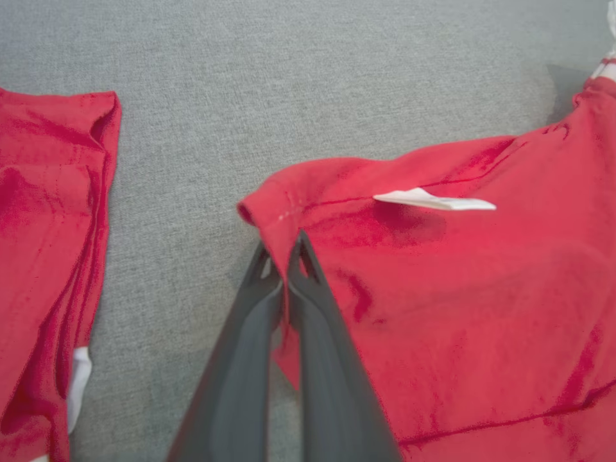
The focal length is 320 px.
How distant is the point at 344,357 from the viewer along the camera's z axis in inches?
2.52

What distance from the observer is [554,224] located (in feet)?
0.603

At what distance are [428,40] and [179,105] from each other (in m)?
0.195

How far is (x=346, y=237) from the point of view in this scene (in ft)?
0.497

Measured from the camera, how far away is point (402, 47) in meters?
0.233

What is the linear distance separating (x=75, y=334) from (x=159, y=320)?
3.2 cm

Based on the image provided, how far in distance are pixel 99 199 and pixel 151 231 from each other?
29 mm

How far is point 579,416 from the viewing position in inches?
6.07

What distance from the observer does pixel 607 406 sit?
159 mm

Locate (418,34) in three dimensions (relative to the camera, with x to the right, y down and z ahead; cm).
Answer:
(8.5, -15.2, 24.4)

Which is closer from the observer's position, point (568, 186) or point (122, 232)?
point (122, 232)

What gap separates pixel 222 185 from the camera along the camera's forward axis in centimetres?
15.8

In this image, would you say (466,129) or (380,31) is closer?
(466,129)

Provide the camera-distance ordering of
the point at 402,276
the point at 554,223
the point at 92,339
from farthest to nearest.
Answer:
the point at 554,223 > the point at 402,276 > the point at 92,339

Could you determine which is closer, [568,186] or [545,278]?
[545,278]

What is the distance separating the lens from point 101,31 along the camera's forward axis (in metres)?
0.185

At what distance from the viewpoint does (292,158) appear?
0.173 m

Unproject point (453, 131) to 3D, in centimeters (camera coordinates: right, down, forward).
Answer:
(9.2, -6.3, 20.7)

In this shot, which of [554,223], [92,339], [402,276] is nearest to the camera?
[92,339]

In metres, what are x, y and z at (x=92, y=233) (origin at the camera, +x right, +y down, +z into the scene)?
(-0.097, 0.001, 0.131)

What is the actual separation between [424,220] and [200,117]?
132 mm

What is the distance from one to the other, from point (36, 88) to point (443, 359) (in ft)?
0.847
